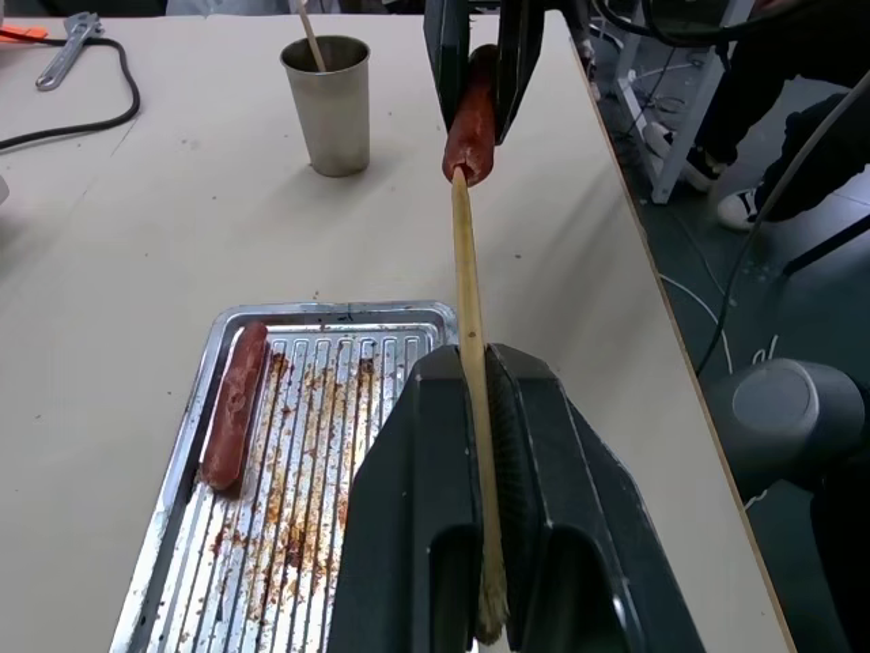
Q: Is it wrong to say that the cup sits right of the held sausage from the camera's point of view?
A: Yes.
Q: If I tell someone standing where the camera is to look right of the cup to find the held sausage, is that correct advice?
A: Yes.
Q: If a depth map placed the held sausage at the distance where the cup really is, would the mapped distance for the held sausage be too high or too low?
A: Too high.
